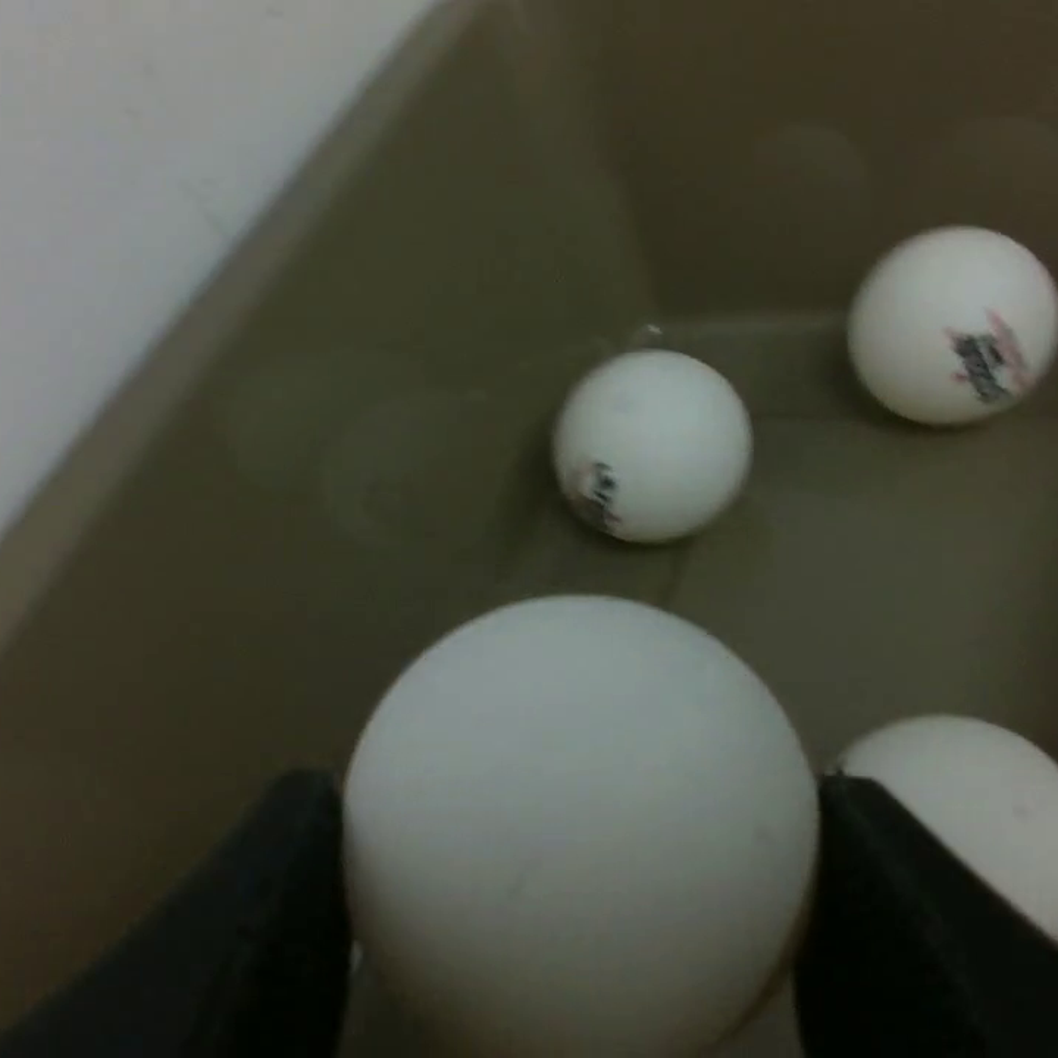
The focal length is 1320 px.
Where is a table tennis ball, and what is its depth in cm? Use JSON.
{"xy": [584, 783], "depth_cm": 10.4}
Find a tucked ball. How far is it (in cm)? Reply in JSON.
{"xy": [970, 776], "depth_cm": 19.6}
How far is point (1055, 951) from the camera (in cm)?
8.8
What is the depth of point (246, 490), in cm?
21.6
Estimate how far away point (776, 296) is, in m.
0.314
